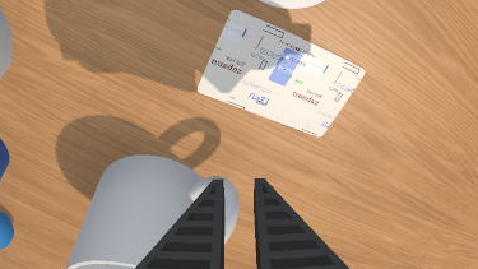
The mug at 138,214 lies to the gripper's left.
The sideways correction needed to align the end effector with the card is 2.3 centimetres right.
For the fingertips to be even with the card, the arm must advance 6.3 centimetres.
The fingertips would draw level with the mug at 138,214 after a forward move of 1.1 centimetres.
